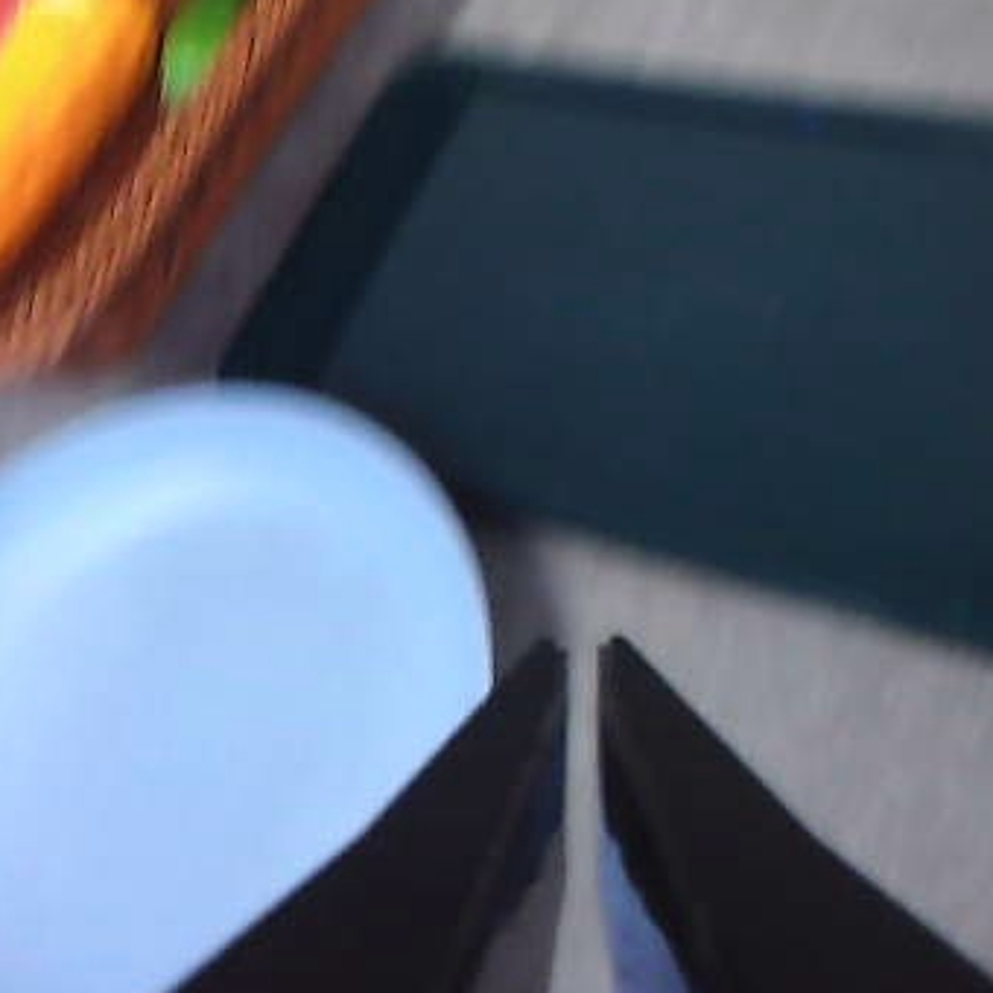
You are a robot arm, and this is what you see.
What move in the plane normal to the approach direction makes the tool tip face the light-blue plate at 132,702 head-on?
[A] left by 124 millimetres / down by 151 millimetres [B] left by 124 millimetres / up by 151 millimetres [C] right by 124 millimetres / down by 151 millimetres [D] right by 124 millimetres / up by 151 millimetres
A

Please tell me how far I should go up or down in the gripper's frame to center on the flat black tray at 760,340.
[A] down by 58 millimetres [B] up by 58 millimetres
A

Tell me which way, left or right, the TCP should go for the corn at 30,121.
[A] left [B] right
A

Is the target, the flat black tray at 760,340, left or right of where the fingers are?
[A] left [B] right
B

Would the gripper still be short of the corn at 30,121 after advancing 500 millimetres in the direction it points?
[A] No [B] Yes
A

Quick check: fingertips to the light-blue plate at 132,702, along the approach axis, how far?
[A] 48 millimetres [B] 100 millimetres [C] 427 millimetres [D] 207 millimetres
D

